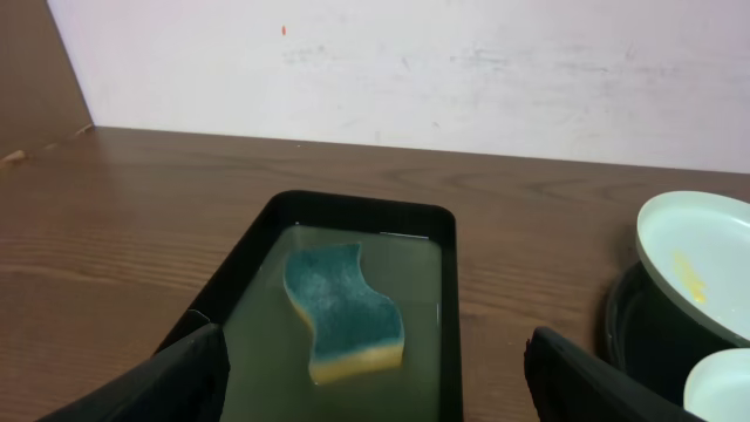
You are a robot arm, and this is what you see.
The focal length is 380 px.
is the sponge at x=349, y=315 on the gripper's right side
Return a boolean.
Answer: False
sideways move needed to align with the white plate at x=694, y=223 (cm)?
Answer: right: 31.8
How far must the jaws travel forward to reach the level of the sponge at x=349, y=315 (cm)?
Answer: 14.2
